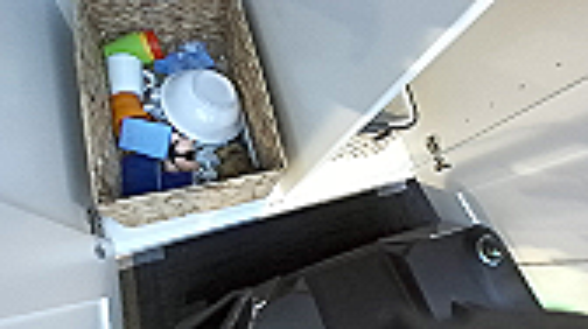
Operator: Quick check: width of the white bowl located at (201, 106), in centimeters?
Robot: about 15.4 centimeters
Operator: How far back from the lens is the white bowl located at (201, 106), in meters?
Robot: about 0.632 meters
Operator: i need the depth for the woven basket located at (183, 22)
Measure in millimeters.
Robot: about 713 millimeters
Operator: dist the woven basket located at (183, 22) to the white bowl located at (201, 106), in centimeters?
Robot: about 23.3 centimeters
